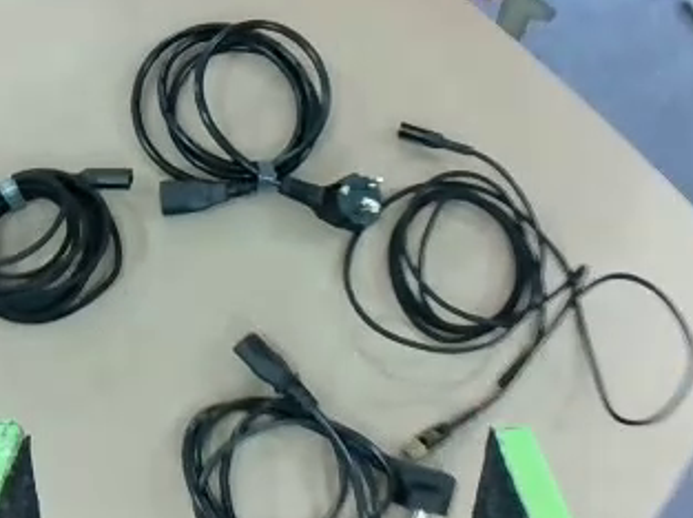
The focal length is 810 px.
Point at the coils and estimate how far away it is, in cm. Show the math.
Location: (36, 244)
Opposite edges: (21, 171), (21, 324)
Size in pixels = 324 - 171 = 153 px
Physical size ~ 9.9 cm
Depth = focal length * physical size / size in pixels = 810 * 9.9 / 153 = 52.4 cm
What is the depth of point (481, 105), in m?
0.593
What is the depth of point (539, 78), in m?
0.605
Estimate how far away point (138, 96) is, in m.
0.557
